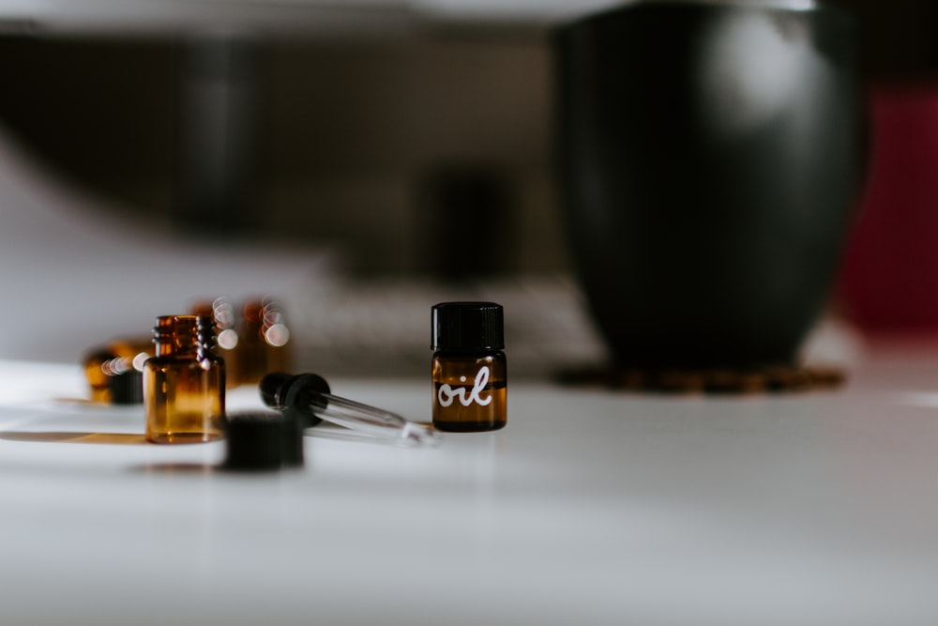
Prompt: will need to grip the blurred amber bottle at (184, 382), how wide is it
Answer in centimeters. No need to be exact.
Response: Around 2 centimeters.

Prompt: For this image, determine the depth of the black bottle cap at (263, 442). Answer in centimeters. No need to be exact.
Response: Around 27 centimeters.

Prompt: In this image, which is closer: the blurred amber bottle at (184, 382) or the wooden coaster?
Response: The blurred amber bottle.

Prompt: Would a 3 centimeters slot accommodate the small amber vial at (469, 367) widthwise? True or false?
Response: True.

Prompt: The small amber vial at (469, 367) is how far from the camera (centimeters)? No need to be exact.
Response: Around 32 centimeters.

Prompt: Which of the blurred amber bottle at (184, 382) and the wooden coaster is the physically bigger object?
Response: The wooden coaster.

